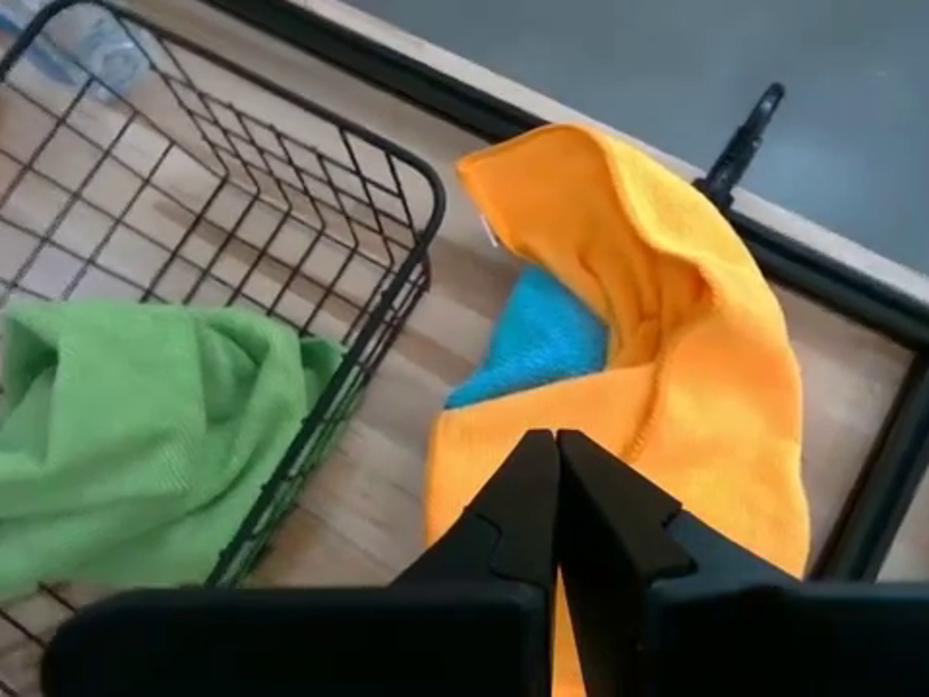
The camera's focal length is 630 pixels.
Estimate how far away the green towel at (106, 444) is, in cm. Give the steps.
Physical size ≈ 14.8 cm
Edge pixels: (11, 597), (192, 309)
Apparent size = √((192 − 11)² + (597 − 309)²) = 340 px
Depth = focal length × physical size / apparent size = 630 × 14.8 / 340 = 27.4 cm
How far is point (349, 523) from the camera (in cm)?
35.2
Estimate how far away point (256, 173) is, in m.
0.400
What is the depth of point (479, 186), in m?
0.349
